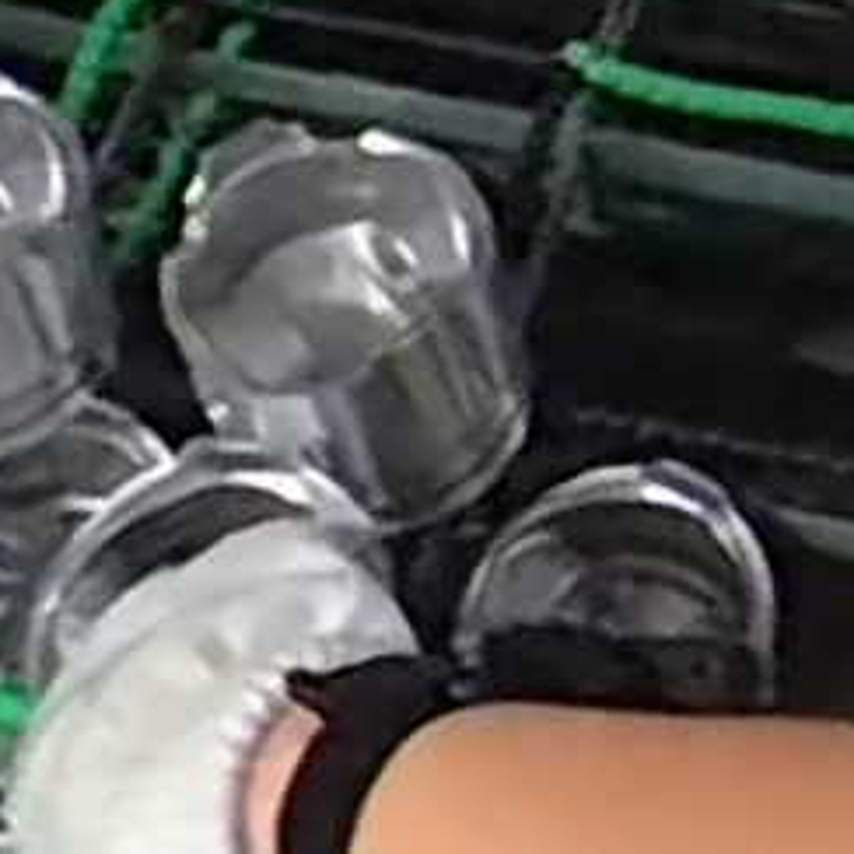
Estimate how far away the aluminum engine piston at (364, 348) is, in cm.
73.6
